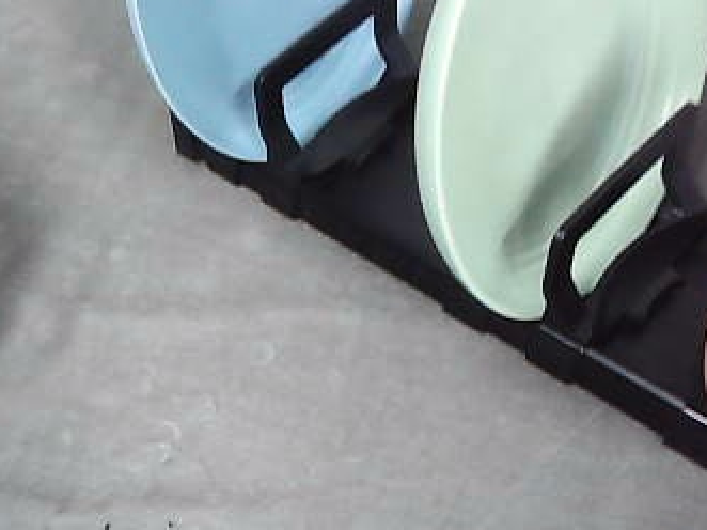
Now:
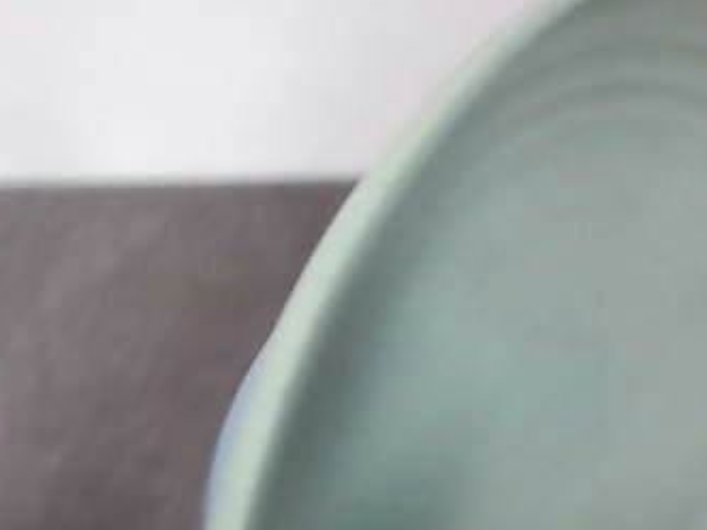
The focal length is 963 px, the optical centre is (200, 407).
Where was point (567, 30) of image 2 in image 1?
out of view
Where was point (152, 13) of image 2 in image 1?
out of view
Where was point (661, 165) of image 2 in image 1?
out of view
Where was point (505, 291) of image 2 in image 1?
out of view
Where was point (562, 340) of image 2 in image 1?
out of view
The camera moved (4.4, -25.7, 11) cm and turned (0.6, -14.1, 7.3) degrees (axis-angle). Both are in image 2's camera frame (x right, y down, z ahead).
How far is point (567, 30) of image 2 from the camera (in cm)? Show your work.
Same point in image 1: out of view, so can't triangulate
Depth ≈ 12.7 cm
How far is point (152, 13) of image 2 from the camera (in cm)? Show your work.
Same point in image 1: out of view, so can't triangulate
Depth ≈ 55.8 cm
